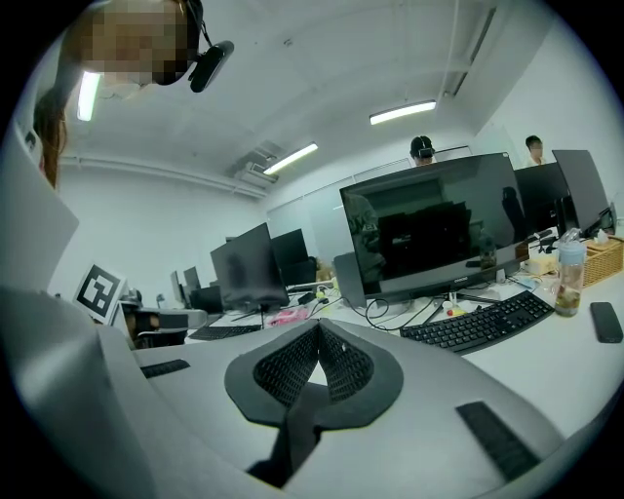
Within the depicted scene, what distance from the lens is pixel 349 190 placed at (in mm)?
425

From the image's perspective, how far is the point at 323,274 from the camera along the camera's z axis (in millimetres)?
2774

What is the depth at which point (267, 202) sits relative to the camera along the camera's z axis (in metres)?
3.671

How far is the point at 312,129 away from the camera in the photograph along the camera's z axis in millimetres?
2599

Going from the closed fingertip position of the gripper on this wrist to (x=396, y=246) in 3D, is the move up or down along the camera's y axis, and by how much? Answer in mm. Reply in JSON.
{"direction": "up", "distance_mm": 61}

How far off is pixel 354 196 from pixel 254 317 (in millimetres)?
798

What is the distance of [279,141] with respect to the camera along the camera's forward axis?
8.917 feet

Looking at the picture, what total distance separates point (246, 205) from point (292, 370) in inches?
162.24

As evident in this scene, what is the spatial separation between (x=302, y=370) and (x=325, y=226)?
310.4 centimetres

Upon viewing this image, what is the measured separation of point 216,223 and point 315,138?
2.904 meters

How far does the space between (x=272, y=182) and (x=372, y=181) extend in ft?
12.255

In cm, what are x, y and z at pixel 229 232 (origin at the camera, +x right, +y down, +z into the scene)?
(-201.8, -36.6, 299.8)

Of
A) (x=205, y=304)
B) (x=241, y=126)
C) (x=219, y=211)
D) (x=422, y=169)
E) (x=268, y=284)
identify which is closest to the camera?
(x=422, y=169)

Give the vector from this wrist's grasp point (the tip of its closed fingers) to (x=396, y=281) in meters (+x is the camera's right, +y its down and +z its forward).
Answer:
(0.236, 0.044, 0.300)

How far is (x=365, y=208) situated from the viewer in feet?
1.363

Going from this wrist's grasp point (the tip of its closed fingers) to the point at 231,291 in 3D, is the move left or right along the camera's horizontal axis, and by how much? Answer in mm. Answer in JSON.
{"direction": "left", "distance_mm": 538}

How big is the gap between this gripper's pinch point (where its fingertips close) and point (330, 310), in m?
0.600

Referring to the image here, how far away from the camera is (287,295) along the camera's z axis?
605mm

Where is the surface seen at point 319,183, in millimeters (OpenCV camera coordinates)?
(-6, -1429, 3076)

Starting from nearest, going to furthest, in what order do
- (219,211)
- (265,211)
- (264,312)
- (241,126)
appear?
(264,312) → (241,126) → (219,211) → (265,211)

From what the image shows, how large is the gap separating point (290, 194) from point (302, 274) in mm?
2870

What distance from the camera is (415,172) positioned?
34.9 centimetres

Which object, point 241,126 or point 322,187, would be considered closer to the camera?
point 241,126

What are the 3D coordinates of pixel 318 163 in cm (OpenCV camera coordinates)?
(-2.8, -191.0, 301.9)

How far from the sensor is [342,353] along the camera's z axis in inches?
2.98

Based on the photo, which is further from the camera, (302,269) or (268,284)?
(302,269)
